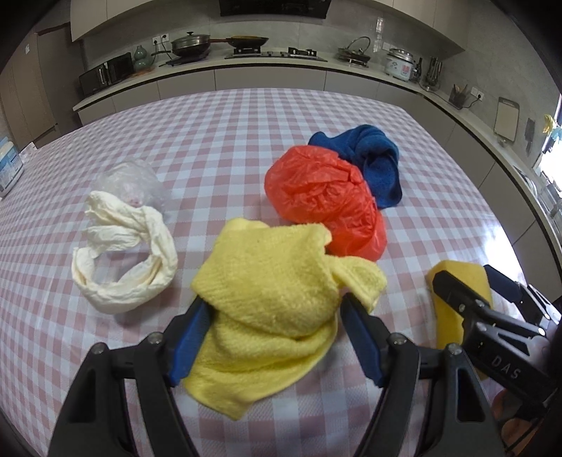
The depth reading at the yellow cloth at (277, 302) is 86 mm.
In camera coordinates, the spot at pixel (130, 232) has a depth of 113 mm.
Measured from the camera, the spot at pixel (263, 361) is 90 mm away.
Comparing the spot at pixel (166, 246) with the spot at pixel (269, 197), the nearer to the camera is the spot at pixel (166, 246).
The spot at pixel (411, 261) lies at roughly 146 mm from the camera.
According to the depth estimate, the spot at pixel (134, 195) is 128 mm from the camera.
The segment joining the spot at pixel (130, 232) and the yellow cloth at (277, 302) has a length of 101 mm.
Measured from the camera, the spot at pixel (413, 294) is 130 mm away.
